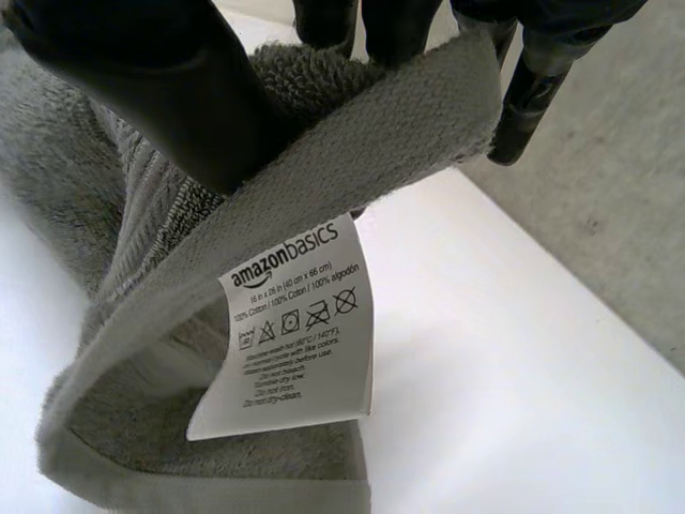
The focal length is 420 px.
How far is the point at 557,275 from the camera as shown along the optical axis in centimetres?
62.1

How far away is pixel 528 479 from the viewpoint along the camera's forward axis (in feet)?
1.32

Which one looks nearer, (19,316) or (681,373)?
(19,316)

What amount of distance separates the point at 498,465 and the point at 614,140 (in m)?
0.46

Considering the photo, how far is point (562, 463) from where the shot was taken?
1.393 feet

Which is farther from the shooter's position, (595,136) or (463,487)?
(595,136)

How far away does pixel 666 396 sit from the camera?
527 millimetres

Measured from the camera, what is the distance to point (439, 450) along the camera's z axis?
0.40 metres

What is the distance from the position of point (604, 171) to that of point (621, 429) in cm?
34.2

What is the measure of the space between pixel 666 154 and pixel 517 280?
0.800 feet

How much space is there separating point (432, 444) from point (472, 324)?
6.30 inches

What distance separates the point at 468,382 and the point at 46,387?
0.39 metres

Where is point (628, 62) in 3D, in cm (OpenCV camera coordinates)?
(38.4, -25.3, 55.2)

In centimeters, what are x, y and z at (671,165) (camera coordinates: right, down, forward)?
(42.8, -11.3, 53.7)

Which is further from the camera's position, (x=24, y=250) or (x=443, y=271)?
(x=443, y=271)

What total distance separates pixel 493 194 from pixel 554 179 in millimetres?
100

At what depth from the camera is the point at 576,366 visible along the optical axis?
0.51 metres

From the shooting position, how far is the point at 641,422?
489mm

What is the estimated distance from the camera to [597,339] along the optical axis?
0.56m

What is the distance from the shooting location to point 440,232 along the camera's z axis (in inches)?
23.33

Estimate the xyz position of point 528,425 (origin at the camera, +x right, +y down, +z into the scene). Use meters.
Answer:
(0.199, 0.181, 0.439)
